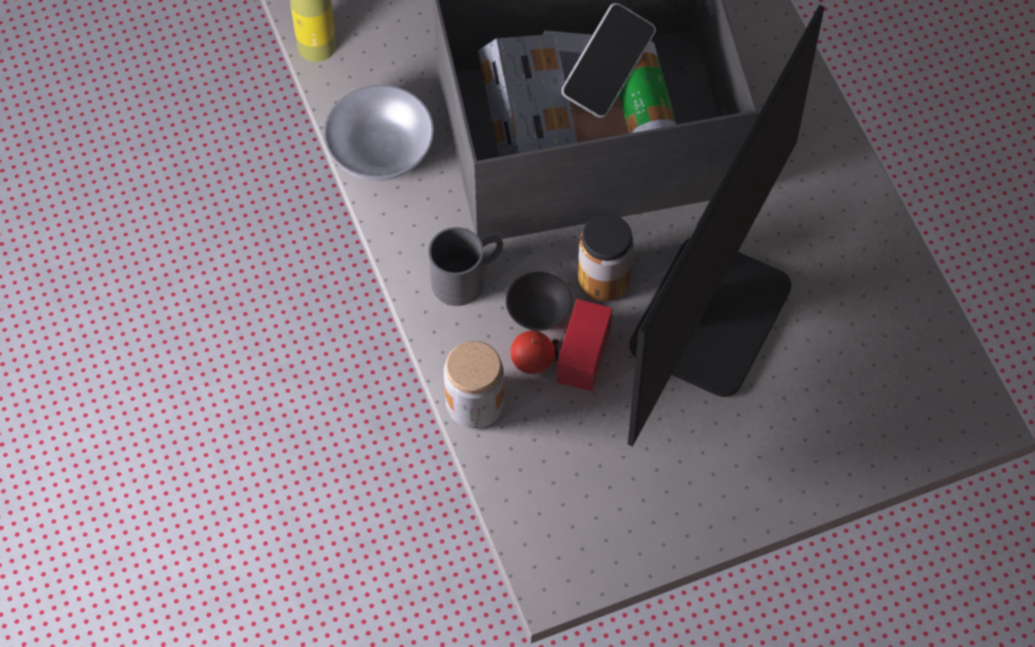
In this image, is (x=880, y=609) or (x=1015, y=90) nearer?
(x=880, y=609)

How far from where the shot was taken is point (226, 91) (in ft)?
13.85

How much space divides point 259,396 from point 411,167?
856 mm

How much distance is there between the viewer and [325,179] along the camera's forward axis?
4.13 metres

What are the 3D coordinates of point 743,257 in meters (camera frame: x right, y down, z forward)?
(0.325, -0.095, 3.188)

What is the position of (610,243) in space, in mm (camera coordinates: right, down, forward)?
(128, -111, 3060)

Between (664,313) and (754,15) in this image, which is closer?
(664,313)

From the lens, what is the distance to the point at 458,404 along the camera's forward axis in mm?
3016

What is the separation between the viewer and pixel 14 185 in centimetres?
412.8

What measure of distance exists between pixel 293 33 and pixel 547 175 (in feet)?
1.77

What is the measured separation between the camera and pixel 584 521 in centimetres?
301.1

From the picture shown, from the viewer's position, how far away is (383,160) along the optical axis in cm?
327.2

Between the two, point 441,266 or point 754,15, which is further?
point 754,15

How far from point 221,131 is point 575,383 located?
1338 mm

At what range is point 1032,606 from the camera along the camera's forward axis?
12.275 ft

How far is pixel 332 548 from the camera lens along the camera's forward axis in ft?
12.44

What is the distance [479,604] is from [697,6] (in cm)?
109.5
